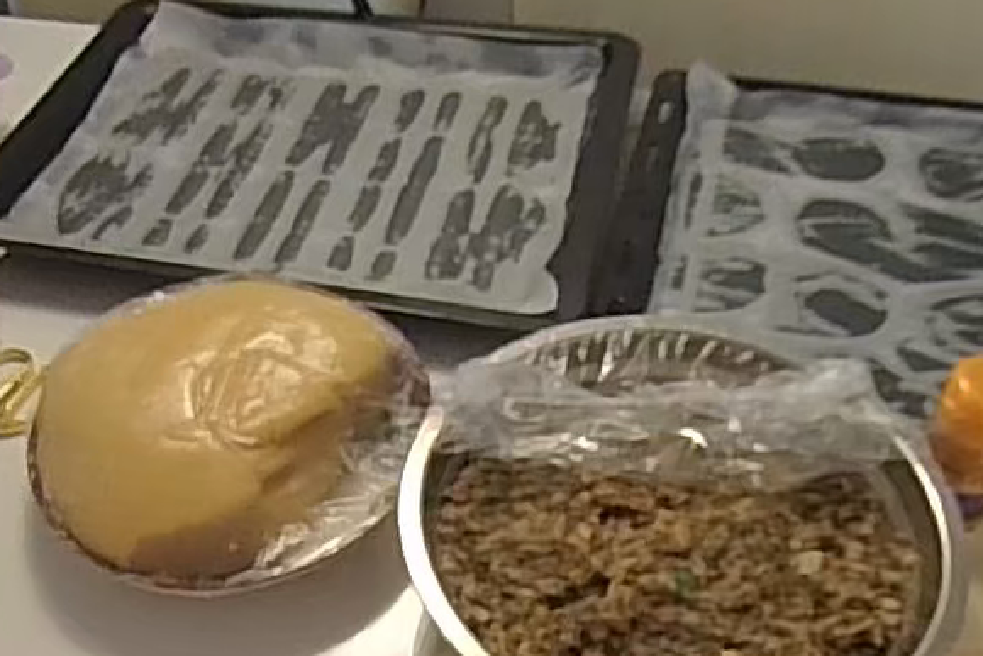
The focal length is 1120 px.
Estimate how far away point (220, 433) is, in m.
0.513
